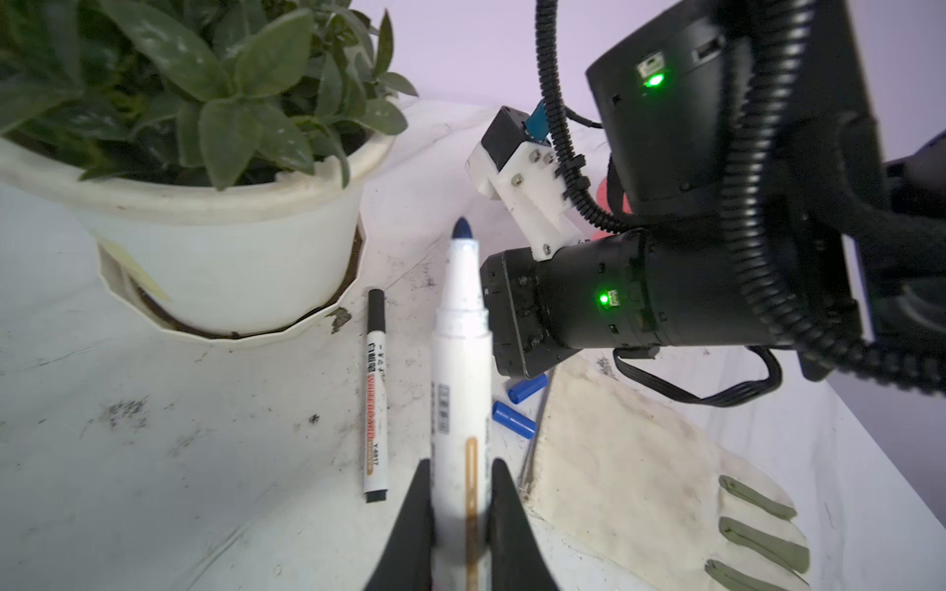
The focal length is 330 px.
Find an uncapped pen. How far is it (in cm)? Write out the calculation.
Position in the image: (461, 327)
Endpoints: (431, 404), (492, 403)
Span in pixels = sqrt((492 - 431)**2 + (404 - 403)**2) = 61 px
Actual span ~ 1.3 cm
Depth = focal length * actual span / span in pixels = 330 * 1.3 / 61 = 7.0 cm
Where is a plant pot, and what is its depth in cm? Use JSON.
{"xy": [225, 255], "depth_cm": 14.7}
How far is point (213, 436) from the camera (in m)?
0.20
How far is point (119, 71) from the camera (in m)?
0.10
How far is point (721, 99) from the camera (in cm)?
10.6
